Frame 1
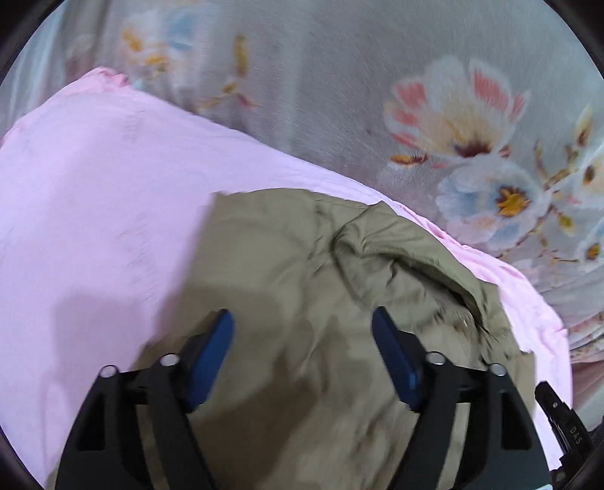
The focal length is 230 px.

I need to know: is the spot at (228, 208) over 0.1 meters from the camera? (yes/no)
Yes.
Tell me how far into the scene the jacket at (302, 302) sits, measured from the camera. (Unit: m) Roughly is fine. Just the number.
0.17
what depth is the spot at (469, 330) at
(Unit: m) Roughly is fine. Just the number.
0.19
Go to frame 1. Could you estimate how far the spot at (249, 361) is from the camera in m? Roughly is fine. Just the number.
0.13
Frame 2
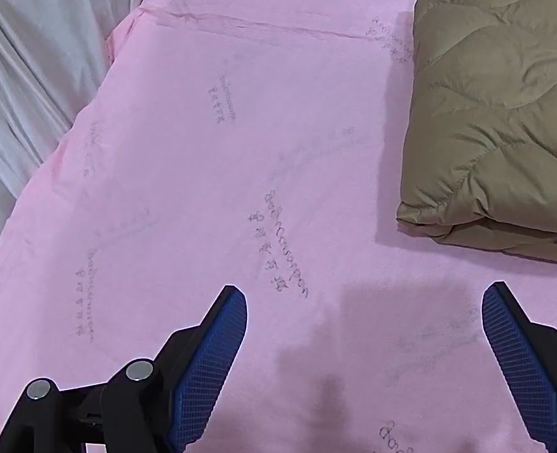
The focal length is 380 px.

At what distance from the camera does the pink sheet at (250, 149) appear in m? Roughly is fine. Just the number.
0.40
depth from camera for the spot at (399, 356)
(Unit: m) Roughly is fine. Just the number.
0.25
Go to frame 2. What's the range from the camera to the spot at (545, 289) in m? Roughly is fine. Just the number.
0.23
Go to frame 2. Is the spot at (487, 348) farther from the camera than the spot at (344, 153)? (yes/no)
No.
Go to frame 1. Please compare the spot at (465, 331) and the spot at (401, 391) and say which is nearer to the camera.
spot at (401, 391)
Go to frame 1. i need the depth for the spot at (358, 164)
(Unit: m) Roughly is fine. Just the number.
0.33
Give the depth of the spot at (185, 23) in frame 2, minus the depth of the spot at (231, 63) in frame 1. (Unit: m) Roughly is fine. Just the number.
0.30
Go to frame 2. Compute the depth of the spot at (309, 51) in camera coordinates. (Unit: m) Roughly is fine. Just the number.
0.45
